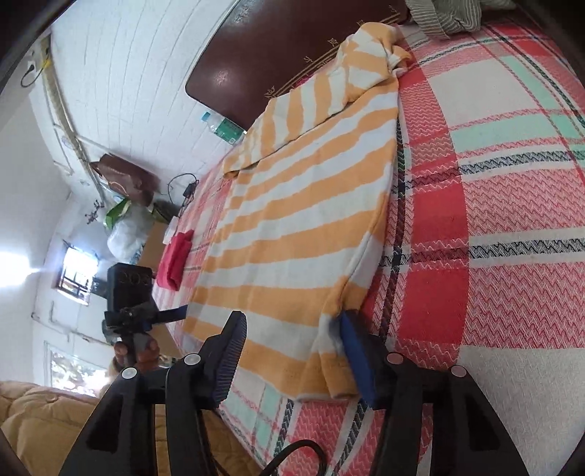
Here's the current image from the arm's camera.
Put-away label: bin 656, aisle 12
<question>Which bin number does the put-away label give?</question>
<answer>The label gives bin 656.</answer>
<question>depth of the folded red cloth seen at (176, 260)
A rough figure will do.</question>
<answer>501 millimeters</answer>
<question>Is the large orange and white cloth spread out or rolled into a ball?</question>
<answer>Spread out</answer>
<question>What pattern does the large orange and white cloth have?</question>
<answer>It has orange and white stripes.</answer>
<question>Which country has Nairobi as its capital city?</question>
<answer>Nairobi is the capital of Kenya.</answer>
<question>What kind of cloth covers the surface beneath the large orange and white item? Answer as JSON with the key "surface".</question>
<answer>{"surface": "plaid cloth"}</answer>
